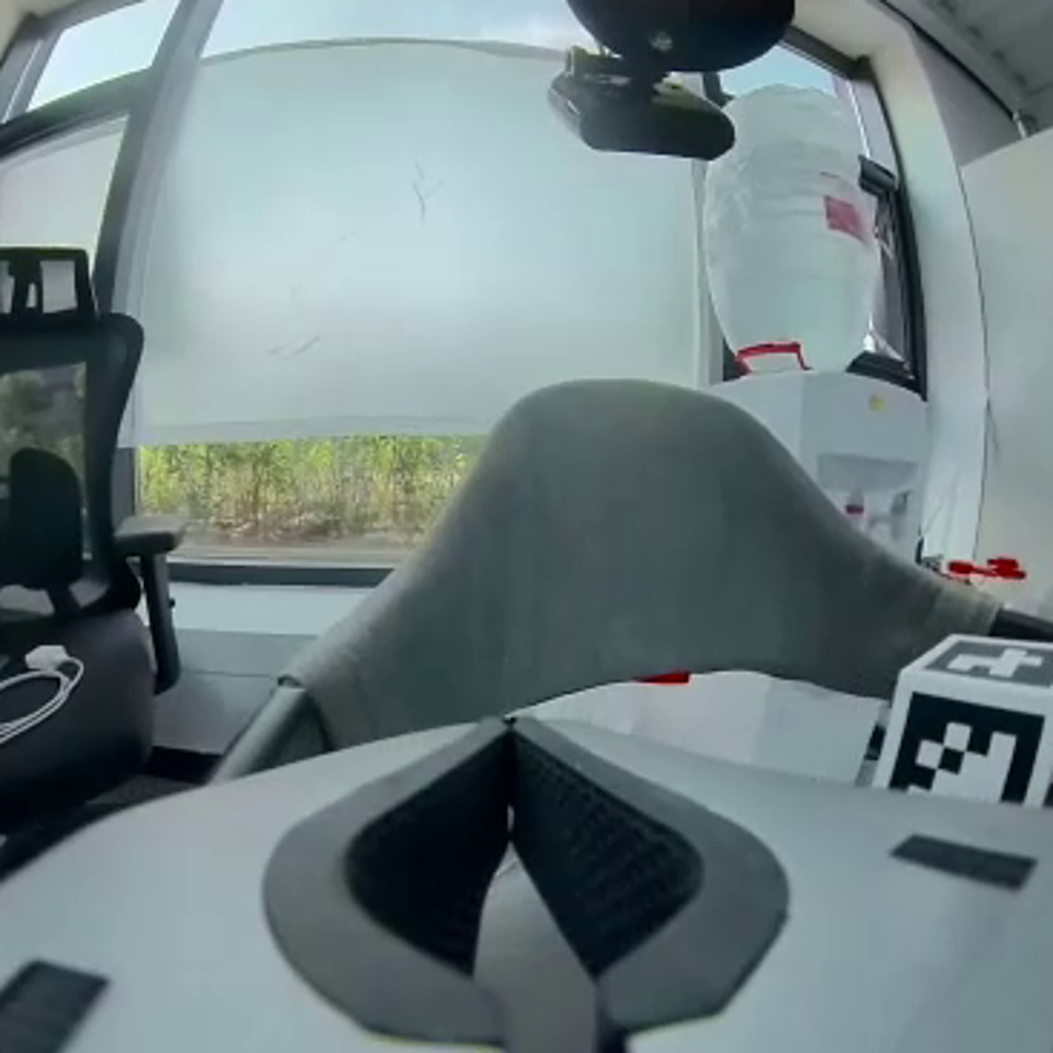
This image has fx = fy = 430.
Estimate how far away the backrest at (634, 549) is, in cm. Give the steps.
Actual size ≈ 26.4 cm
Endpoints: (619, 384), (647, 675)
Apparent size = √((647 − 619)² + (675 − 384)²) = 292 px
Depth = focal length × actual size / apparent size = 430 × 26.4 / 292 = 38.9 cm
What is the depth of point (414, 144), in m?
0.980
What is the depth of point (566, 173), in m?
1.035
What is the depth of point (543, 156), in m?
1.021
